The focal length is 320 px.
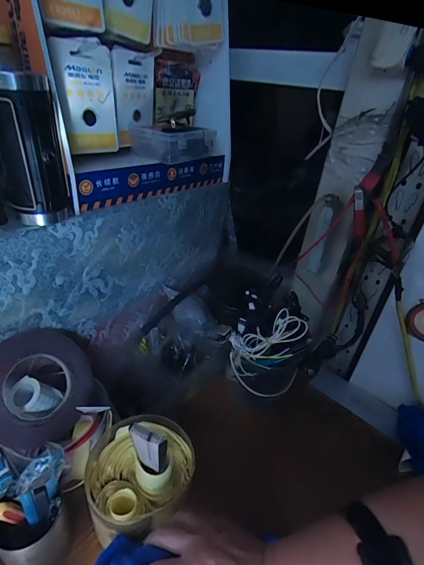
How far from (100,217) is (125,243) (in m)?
0.07

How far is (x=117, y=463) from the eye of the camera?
39.9cm

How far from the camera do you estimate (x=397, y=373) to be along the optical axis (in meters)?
0.60

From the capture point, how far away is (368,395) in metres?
0.63

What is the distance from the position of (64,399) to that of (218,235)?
416mm

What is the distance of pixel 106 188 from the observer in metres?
0.45

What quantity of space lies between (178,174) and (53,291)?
0.883ft

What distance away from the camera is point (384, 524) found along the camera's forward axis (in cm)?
26.7

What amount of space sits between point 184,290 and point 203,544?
0.41 m

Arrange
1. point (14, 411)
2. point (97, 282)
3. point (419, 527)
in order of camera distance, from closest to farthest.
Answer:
point (419, 527)
point (14, 411)
point (97, 282)

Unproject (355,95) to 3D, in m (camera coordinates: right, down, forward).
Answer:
(0.230, -0.299, 0.513)

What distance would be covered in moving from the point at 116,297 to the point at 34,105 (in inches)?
11.05

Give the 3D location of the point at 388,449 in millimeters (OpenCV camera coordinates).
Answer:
(308, 292, 556)

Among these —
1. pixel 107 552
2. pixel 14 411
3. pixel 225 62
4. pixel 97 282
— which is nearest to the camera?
pixel 107 552

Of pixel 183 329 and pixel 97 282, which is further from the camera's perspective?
pixel 183 329

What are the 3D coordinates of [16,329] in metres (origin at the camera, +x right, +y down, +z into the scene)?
(-0.248, 0.059, 0.404)

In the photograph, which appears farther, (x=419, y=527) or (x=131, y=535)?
(x=131, y=535)

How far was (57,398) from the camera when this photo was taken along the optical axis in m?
0.43

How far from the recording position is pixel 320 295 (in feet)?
2.03

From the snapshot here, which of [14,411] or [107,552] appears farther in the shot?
[14,411]

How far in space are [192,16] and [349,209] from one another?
367mm

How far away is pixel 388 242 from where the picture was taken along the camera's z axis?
542mm

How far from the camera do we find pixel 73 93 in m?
0.41
